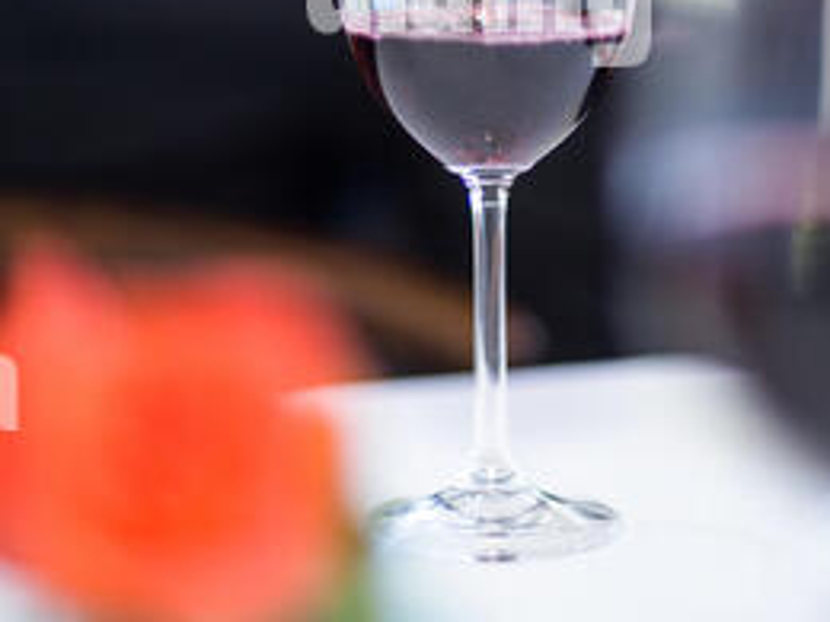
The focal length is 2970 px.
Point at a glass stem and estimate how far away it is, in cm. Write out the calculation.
Pixel: (490, 326)
Endpoints: (486, 177), (493, 480)
Apparent span = sqrt((493 - 486)**2 + (480 - 177)**2) = 303 px
Physical span ~ 8.2 cm
Depth = focal length * physical span / apparent span = 2970 * 8.2 / 303 = 80.4 cm
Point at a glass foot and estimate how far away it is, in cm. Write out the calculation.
Pixel: (493, 524)
Endpoints: (371, 524), (620, 521)
Apparent span = sqrt((620 - 371)**2 + (524 - 521)**2) = 249 px
Physical span ~ 6.6 cm
Depth = focal length * physical span / apparent span = 2970 * 6.6 / 249 = 78.7 cm
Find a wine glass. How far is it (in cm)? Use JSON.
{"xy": [486, 36], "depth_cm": 79.2}
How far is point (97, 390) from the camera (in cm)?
82.5
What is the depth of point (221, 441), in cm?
81.9
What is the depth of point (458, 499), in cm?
80.1
